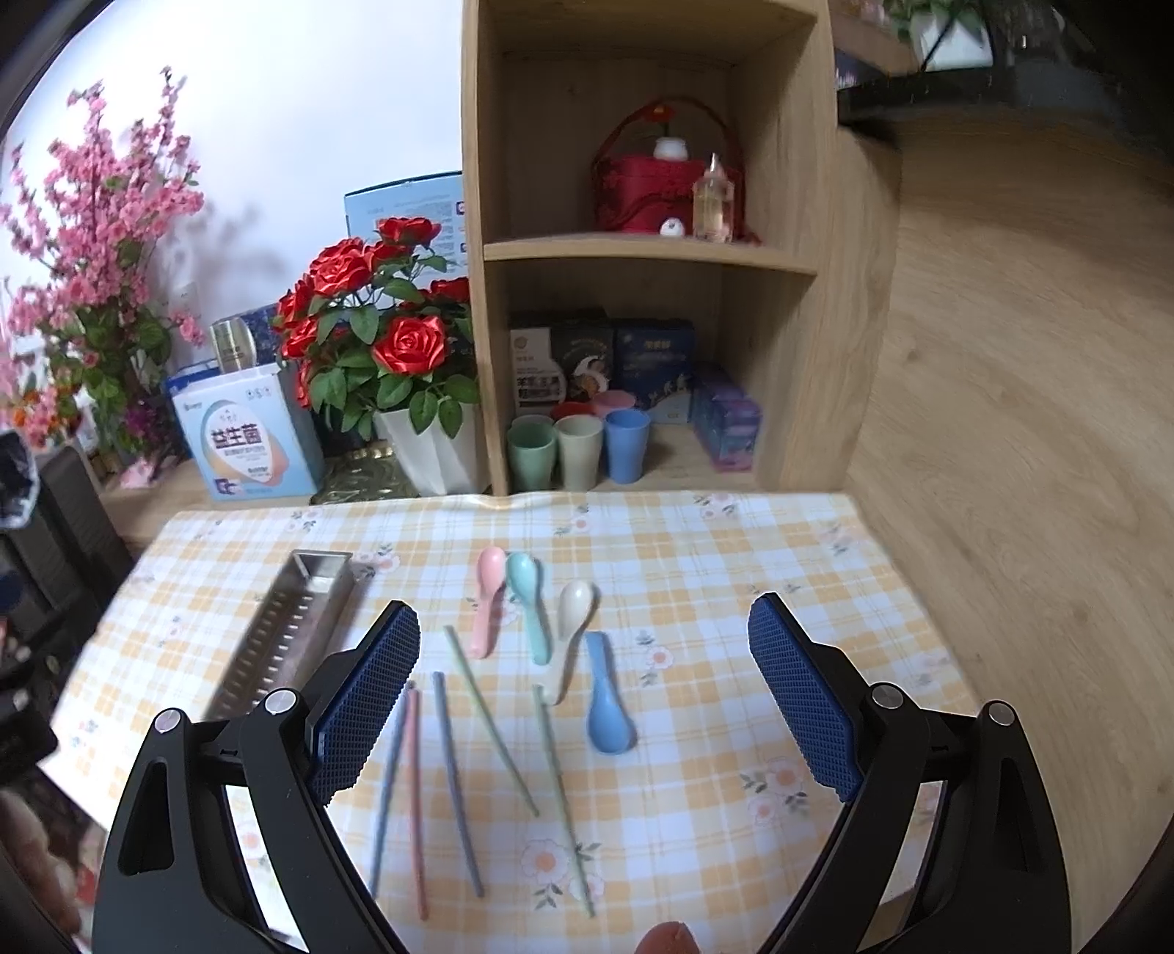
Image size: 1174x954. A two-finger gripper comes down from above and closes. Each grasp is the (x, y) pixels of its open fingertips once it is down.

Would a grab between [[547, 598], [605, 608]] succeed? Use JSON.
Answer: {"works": true}

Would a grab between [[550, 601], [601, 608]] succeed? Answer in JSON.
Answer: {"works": true}

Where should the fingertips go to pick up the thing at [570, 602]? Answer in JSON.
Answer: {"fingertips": [[541, 596], [613, 605]]}

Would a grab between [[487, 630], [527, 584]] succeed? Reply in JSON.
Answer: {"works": false, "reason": "too_narrow"}

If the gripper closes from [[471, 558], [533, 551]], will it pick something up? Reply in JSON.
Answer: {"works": false, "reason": "slips"}

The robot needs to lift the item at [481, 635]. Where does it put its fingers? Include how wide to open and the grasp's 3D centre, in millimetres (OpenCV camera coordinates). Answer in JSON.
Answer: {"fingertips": [[472, 607], [544, 601]], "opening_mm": 80, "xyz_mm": [-78, 129, 483]}

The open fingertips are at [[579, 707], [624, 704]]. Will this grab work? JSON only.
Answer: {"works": true}

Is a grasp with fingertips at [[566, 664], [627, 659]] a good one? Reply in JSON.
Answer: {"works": true}

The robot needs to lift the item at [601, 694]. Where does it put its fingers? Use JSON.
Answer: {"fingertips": [[577, 693], [621, 686]]}

